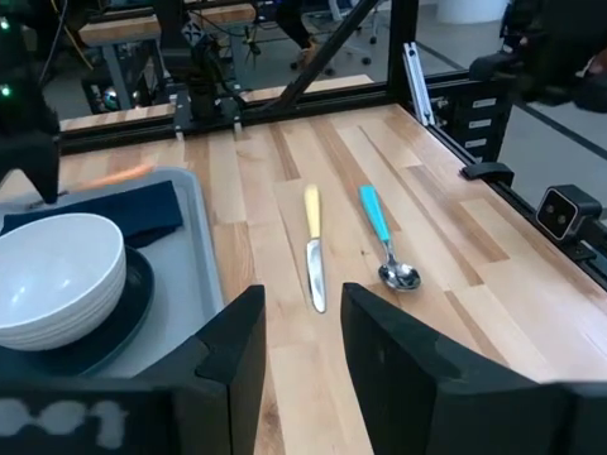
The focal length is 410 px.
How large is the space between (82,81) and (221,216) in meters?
2.450

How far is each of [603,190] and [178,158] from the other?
2076mm

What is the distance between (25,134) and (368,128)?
1.708 ft

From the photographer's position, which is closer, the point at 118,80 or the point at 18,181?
the point at 18,181

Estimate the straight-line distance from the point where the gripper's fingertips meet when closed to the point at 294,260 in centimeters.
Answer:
35.0

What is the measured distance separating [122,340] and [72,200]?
30.7 cm

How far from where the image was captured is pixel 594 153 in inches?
89.18

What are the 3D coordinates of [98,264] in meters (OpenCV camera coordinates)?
(-0.209, 0.038, 0.399)

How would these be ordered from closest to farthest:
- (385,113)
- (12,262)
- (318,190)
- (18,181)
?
1. (12,262)
2. (318,190)
3. (18,181)
4. (385,113)

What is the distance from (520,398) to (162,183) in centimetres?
58.9

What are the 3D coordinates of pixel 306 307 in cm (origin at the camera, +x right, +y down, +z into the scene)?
(0.2, 7.9, 40.5)

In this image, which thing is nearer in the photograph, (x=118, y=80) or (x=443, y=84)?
(x=443, y=84)

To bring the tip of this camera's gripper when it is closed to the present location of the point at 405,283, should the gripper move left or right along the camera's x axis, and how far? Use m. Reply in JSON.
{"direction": "right", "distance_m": 0.098}

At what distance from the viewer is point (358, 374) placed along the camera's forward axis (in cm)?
9.1

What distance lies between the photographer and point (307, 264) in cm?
45.1

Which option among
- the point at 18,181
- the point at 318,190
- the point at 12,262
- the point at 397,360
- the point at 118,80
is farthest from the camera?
the point at 118,80

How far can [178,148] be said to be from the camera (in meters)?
0.703

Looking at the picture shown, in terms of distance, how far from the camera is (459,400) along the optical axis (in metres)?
0.055

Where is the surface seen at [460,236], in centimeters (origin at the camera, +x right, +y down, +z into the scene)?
(17.7, 1.1, 48.0)

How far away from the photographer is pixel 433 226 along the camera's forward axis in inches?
19.49

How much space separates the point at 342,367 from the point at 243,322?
293 mm

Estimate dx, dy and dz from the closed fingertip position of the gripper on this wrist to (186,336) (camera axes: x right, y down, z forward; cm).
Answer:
(-11.2, 8.4, 26.9)

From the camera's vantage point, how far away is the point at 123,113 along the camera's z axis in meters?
0.848

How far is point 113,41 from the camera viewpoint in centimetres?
176.1

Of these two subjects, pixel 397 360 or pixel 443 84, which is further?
pixel 443 84

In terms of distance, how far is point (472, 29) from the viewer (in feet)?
12.831

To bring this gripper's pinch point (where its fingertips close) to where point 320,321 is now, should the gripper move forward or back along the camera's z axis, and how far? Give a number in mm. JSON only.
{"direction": "forward", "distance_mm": 280}
